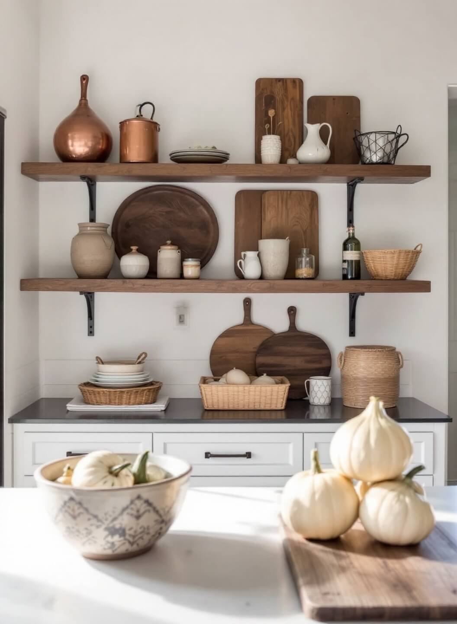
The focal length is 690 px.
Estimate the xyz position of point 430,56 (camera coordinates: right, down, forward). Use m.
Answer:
(0.91, -1.15, 3.11)

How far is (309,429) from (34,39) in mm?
2036

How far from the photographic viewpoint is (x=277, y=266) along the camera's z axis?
2.91m

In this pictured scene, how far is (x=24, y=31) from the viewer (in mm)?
2848

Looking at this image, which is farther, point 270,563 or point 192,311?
point 192,311

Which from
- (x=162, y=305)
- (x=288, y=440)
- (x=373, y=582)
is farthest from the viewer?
(x=162, y=305)

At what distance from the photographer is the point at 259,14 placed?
10.2 ft

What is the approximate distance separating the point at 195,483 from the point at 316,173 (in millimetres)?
1339

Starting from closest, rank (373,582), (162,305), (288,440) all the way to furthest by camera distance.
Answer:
(373,582), (288,440), (162,305)

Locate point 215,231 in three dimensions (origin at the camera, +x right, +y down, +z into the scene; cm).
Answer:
(-6, -37, 314)

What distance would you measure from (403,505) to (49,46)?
271 cm

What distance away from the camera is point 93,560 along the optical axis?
3.65ft

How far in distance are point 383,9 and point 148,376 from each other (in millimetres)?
1944

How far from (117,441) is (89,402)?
0.87 feet

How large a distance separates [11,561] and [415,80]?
274 centimetres

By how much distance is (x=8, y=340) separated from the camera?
2.69m

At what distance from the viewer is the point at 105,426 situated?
2645 millimetres

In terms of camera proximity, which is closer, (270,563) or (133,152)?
(270,563)

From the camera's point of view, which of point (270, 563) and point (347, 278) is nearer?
point (270, 563)

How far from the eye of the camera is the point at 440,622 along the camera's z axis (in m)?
0.94

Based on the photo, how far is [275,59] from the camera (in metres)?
3.11

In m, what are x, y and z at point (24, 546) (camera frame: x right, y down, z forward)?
(-0.35, 0.40, 1.18)

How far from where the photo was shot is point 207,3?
122 inches
